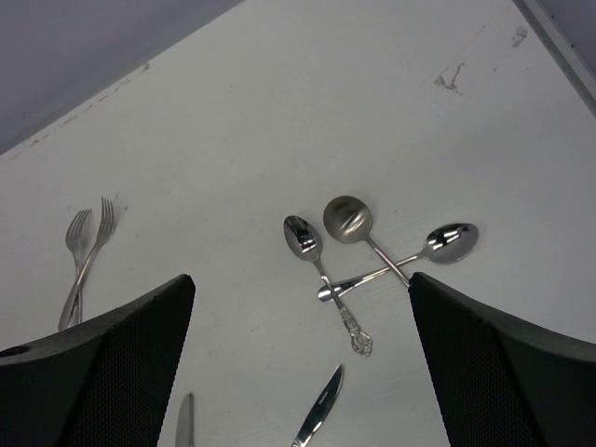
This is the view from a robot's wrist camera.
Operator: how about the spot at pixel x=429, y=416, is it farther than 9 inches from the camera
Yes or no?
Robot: Yes.
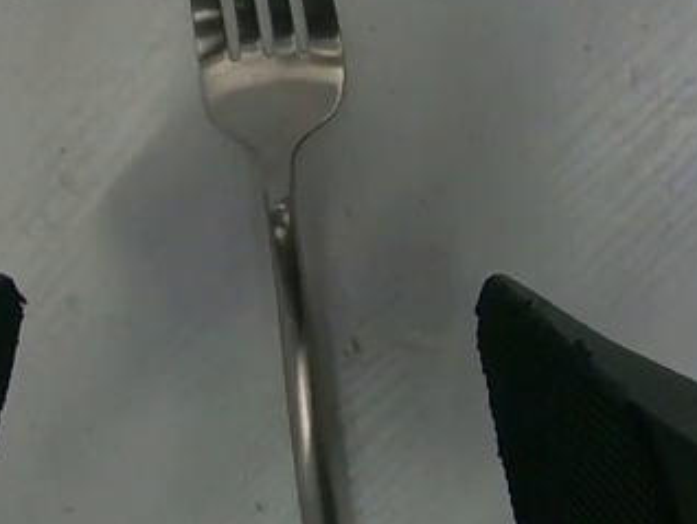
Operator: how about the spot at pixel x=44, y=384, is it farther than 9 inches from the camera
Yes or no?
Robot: No.
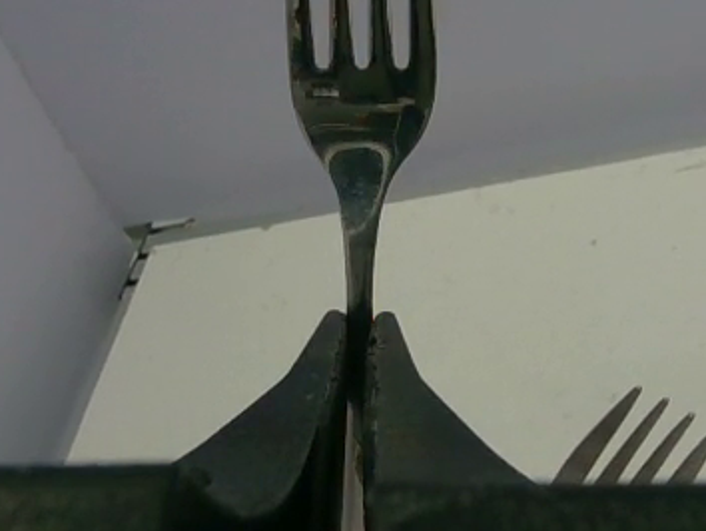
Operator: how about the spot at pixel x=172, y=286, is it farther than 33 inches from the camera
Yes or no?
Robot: No.
